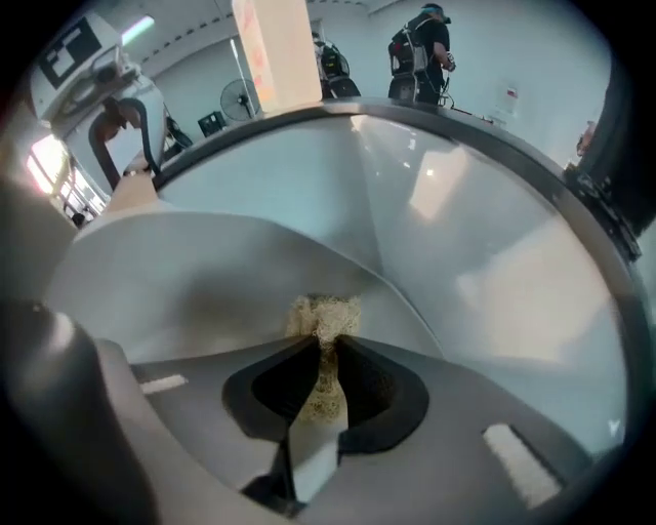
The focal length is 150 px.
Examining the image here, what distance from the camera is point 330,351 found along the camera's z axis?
0.10m

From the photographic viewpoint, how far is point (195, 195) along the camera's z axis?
4.57 inches

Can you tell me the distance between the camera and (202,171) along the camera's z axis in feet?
0.38

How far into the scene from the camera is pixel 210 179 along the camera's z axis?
0.12 meters

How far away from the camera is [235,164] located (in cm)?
12.5

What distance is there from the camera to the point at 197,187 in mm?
116
